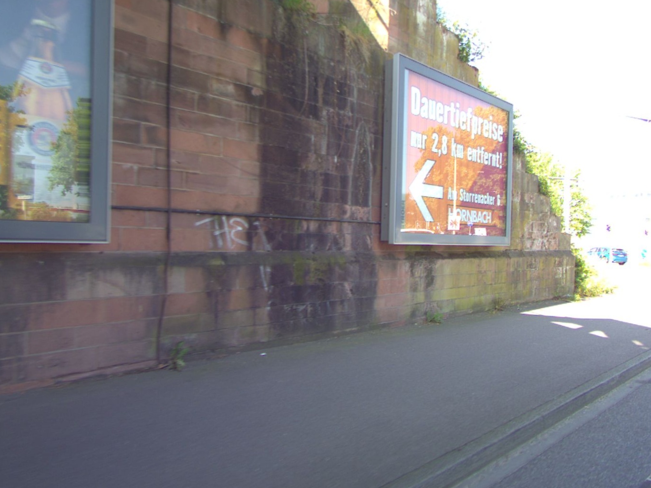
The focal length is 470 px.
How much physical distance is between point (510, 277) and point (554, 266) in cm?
227

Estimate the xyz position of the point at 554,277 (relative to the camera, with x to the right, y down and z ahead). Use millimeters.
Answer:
(6011, 807, 12134)

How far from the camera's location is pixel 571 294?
42.5 feet

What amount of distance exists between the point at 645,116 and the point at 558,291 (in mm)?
29238

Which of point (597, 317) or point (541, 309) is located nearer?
point (597, 317)

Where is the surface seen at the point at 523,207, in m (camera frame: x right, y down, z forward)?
(4.55, -0.76, 10.49)

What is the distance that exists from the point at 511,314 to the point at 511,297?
80cm

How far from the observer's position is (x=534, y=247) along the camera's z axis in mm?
11574

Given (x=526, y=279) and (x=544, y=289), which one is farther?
(x=544, y=289)

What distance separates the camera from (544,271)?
1173 centimetres

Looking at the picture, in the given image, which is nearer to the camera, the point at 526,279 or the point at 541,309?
the point at 541,309

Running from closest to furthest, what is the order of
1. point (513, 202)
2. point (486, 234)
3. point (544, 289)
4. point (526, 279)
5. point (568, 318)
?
point (568, 318) < point (513, 202) < point (526, 279) < point (544, 289) < point (486, 234)

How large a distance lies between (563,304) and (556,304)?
145 millimetres

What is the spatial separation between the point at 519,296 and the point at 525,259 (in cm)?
84

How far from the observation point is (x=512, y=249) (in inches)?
428

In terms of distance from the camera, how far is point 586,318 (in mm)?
9304

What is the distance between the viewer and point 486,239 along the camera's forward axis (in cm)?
5660

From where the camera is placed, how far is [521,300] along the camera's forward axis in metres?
10.9

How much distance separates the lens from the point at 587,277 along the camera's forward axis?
13.5 m

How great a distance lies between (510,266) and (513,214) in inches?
45.9

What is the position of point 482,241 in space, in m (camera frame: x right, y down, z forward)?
(19.94, -0.30, 56.72)

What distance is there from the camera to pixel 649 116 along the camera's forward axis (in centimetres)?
3416

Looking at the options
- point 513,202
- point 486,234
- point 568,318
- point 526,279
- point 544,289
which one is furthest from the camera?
point 486,234
